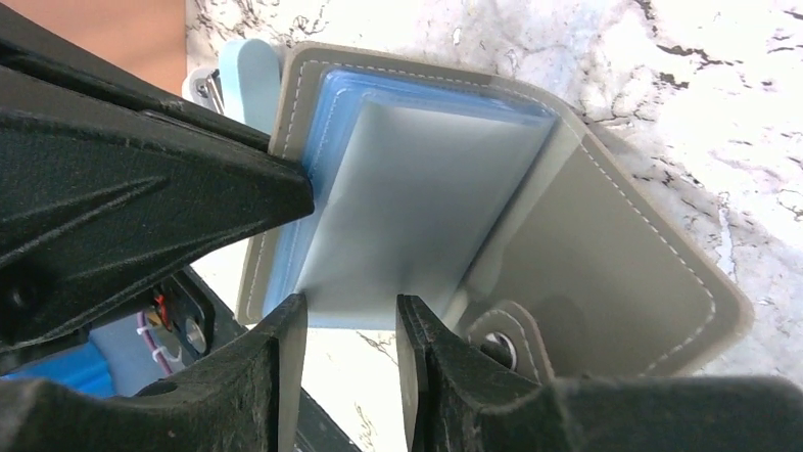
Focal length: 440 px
Hey, is the card holder @ 639,311 within 4 cm of your fingertips right now? Write 1 for yes and 0 for no. 0
